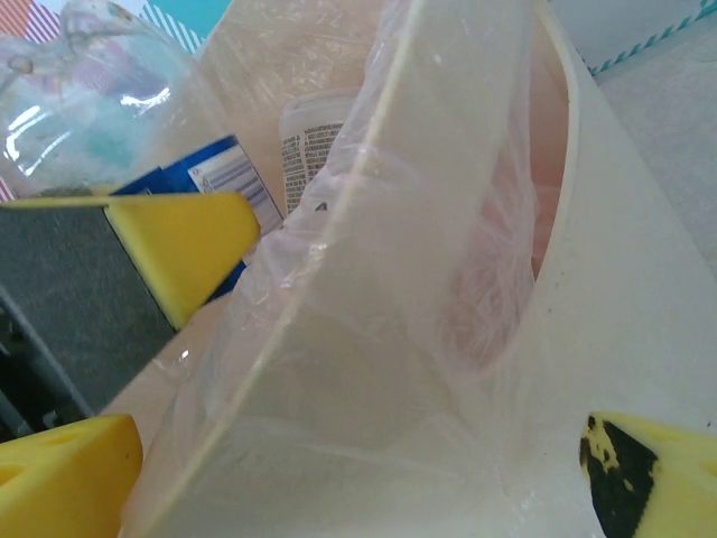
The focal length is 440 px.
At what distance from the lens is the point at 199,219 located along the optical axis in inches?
4.60

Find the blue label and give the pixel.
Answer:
[230,175]

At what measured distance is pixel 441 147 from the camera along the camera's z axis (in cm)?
10.1

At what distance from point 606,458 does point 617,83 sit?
1.329 feet

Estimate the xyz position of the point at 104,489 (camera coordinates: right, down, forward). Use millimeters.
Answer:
(-46, 41, 81)

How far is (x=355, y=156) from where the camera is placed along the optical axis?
0.285ft

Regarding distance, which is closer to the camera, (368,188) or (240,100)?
(368,188)

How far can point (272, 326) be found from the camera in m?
0.08

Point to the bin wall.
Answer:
(627, 281)

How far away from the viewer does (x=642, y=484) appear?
0.246 ft

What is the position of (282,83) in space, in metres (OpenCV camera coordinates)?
(-0.041, -0.109, 0.255)

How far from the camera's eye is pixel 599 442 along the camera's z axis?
0.09 meters

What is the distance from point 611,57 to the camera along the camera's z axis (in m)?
0.41

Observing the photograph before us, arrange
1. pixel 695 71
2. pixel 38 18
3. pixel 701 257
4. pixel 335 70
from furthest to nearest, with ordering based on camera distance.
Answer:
1. pixel 38 18
2. pixel 695 71
3. pixel 701 257
4. pixel 335 70

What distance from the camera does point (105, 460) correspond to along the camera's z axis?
0.08 metres

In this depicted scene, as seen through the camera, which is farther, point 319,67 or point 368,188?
point 319,67

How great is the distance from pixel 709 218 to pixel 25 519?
374 millimetres

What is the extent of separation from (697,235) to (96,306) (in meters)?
0.35

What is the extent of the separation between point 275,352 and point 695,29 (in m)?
0.45
